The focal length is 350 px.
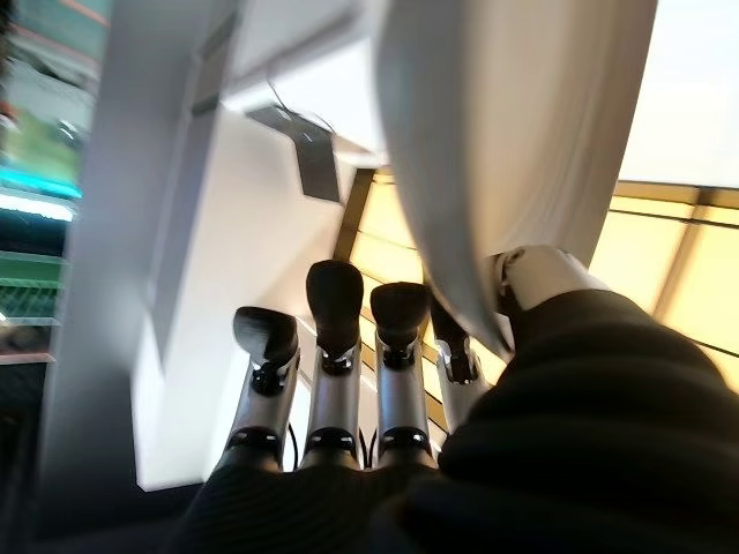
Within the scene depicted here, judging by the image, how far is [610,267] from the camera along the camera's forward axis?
2.365 feet

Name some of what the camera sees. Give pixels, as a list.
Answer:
- white plate [508,150]

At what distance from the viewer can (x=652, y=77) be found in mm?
418
